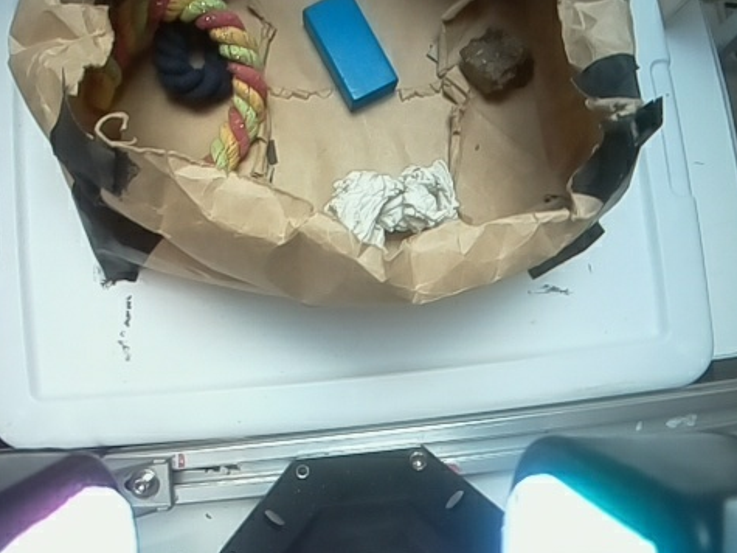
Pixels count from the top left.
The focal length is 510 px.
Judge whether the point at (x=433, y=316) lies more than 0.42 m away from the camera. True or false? false
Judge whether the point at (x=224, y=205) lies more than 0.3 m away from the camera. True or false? false
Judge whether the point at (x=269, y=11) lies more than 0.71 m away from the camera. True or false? false
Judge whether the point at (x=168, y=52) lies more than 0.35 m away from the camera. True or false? false
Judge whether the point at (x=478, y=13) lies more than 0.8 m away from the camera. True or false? false
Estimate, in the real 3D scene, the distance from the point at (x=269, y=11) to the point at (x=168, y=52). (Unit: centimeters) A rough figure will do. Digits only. 7
